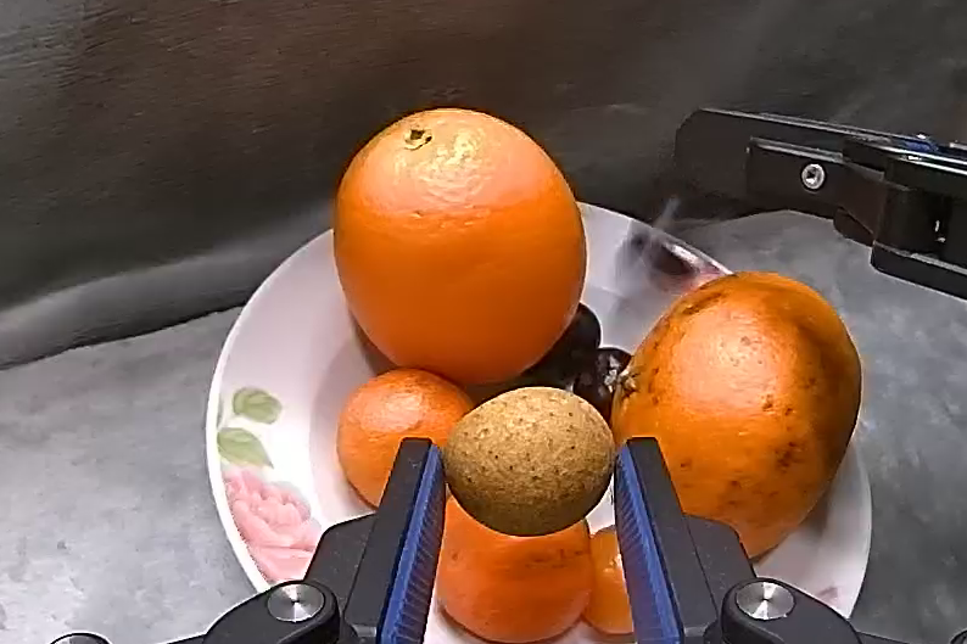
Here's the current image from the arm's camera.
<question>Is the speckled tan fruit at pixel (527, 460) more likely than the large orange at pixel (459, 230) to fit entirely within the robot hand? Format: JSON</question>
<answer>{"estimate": "yes"}</answer>
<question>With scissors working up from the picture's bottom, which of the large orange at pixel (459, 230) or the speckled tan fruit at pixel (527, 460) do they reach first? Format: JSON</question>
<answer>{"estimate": "the speckled tan fruit"}</answer>
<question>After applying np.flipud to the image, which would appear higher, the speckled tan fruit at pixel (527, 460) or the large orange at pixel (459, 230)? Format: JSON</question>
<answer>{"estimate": "the speckled tan fruit"}</answer>
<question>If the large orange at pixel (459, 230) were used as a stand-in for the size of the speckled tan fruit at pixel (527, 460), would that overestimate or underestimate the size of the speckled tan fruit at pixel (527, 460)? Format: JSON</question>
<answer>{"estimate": "overestimate"}</answer>
